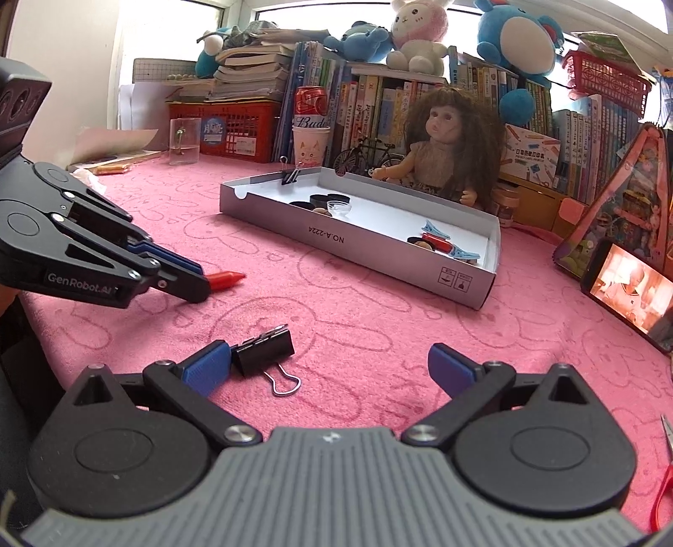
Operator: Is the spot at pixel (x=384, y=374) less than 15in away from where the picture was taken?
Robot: yes
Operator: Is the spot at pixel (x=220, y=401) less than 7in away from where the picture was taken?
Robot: yes
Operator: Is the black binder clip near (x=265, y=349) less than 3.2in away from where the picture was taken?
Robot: no
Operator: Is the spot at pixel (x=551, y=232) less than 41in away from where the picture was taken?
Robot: yes
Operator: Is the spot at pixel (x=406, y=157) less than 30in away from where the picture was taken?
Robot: yes
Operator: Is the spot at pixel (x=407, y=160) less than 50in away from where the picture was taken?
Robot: yes
